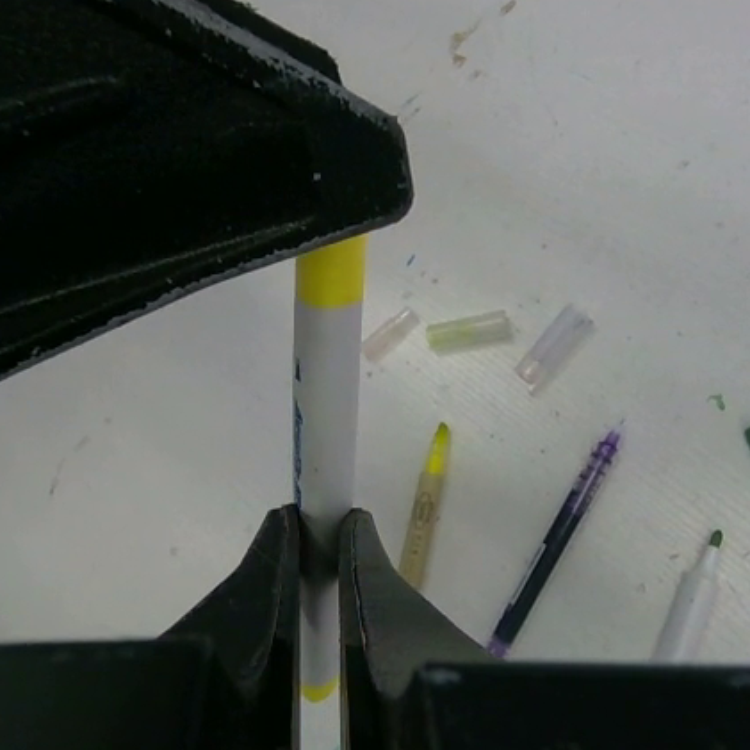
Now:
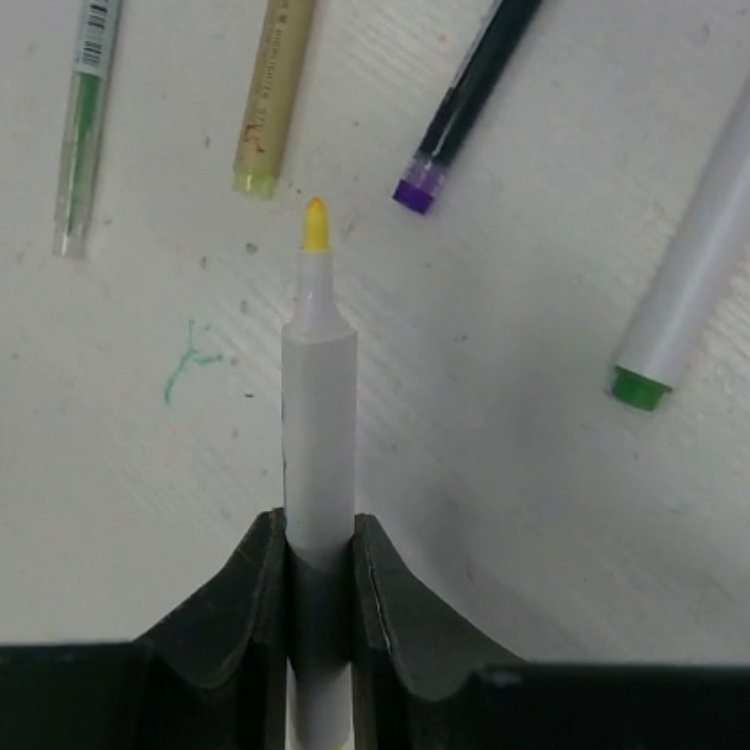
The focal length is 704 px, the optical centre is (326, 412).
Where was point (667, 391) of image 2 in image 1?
out of view
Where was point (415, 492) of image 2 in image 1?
out of view
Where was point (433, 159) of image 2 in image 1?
[502, 640]
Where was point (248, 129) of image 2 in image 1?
hidden
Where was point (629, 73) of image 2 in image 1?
[606, 604]
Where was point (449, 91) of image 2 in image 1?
[509, 605]
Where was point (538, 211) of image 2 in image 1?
hidden
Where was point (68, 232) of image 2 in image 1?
hidden
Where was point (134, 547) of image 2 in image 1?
out of view
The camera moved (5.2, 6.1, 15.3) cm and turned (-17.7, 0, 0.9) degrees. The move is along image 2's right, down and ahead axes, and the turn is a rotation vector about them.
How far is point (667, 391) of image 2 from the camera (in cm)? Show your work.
Same point in image 1: out of view, so can't triangulate
Depth by eye ≈ 15.3 cm
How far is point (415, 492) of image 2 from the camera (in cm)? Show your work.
Same point in image 1: out of view, so can't triangulate
Depth by eye ≈ 18.1 cm
